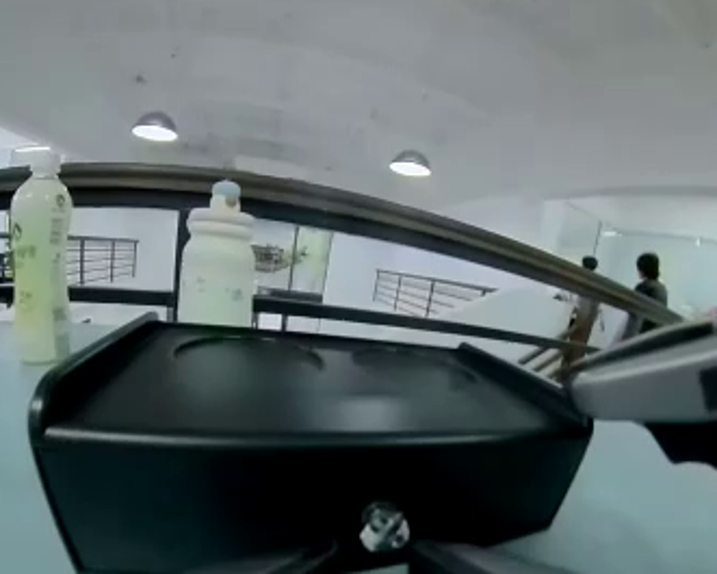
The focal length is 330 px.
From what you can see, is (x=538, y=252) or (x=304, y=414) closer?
(x=304, y=414)

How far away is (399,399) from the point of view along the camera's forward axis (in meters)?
0.149

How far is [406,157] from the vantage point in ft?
13.903

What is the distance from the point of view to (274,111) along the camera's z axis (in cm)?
516.3

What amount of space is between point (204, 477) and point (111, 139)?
6423 millimetres

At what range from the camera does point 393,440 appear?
0.109 m

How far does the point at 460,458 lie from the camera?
117mm

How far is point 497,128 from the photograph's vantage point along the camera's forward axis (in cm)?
456.7

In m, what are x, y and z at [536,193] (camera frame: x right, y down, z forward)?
(2.284, -1.320, 4.105)

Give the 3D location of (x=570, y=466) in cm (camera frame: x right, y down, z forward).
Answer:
(11.8, 9.2, 13.9)

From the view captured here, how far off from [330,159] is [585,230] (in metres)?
4.592

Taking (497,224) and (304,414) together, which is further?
(497,224)

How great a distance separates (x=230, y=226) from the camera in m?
0.328

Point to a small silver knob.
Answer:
[377, 529]

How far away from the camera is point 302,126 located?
5.532 metres

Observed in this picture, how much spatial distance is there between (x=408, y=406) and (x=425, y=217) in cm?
61.5

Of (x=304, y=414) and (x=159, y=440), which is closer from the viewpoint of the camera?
(x=159, y=440)

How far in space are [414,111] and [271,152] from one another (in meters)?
2.766
